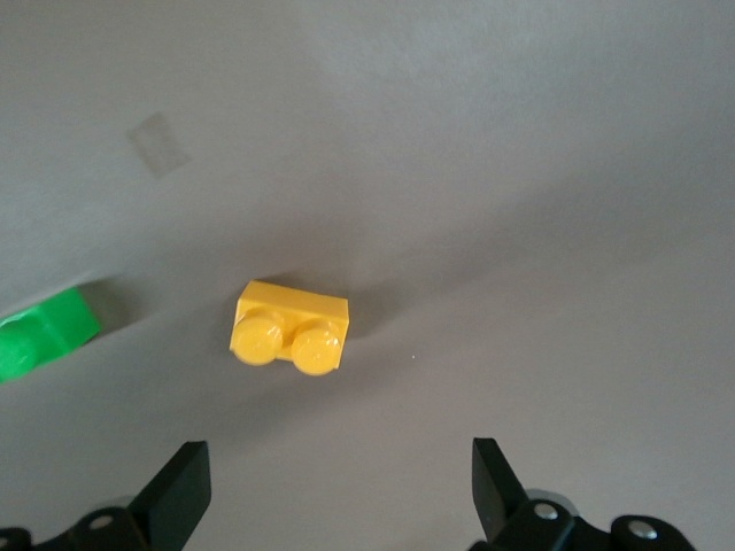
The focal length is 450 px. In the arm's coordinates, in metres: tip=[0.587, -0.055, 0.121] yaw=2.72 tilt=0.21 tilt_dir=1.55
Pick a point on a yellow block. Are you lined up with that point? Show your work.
Yellow block: at (289, 330)
Going straight down, the gripper lands at: (339, 354)
Offset right in the picture ≈ -0.027 m
Offset up in the picture ≈ 0.009 m
Picture right, in the arm's axes = (cos(yaw), sin(yaw)) = (cos(2.72), sin(2.72)) = (-0.912, 0.409)
Picture up, in the arm's axes = (-sin(yaw), cos(yaw)) = (-0.409, -0.912)
Move = offset right * picture right + offset up * picture up = -0.027 * (-0.912, 0.409) + 0.009 * (-0.409, -0.912) = (0.021, -0.019) m
New position = tip + move = (0.587, -0.055) + (0.021, -0.019) = (0.608, -0.074) m
Length of the move = sqrt(0.021^2 + (-0.019)^2) = 0.028 m
Lined up (within 0.02 m)? 0.028 >= 0.02, so no
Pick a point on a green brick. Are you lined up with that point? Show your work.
Green brick: at (44, 334)
Going straight down, the gripper lands at: (339, 354)
Offset right in the picture ≈ -0.153 m
Offset up in the picture ≈ 0.018 m
Picture right, in the arm's axes = (cos(yaw), sin(yaw)) = (cos(2.72), sin(2.72)) = (-0.912, 0.409)
Picture up, in the arm's axes = (-sin(yaw), cos(yaw)) = (-0.409, -0.912)
Move = offset right * picture right + offset up * picture up = -0.153 * (-0.912, 0.409) + 0.018 * (-0.409, -0.912) = (0.132, -0.079) m
New position = tip + move = (0.587, -0.055) + (0.132, -0.079) = (0.719, -0.134) m
Length of the move = sqrt(0.132^2 + (-0.079)^2) = 0.154 m
Lined up (within 0.02 m)? 0.154 >= 0.02, so no
